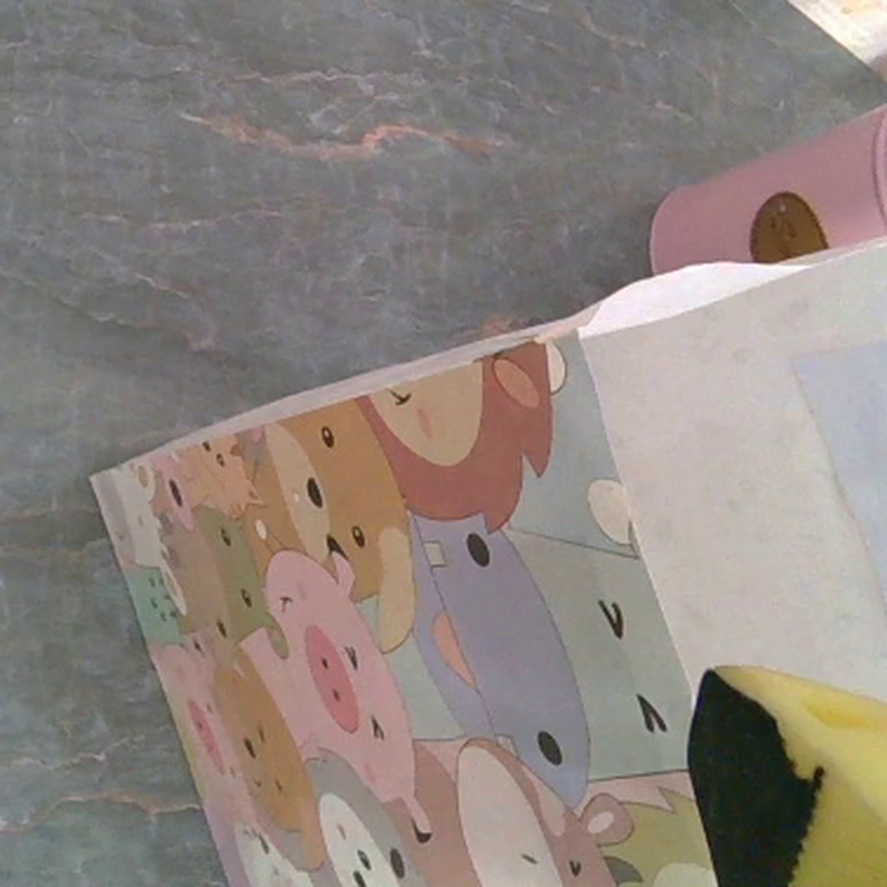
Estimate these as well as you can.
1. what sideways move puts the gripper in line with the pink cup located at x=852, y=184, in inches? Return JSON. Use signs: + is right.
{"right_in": 9.7}
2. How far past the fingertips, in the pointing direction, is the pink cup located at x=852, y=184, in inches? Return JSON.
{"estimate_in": 14.2}
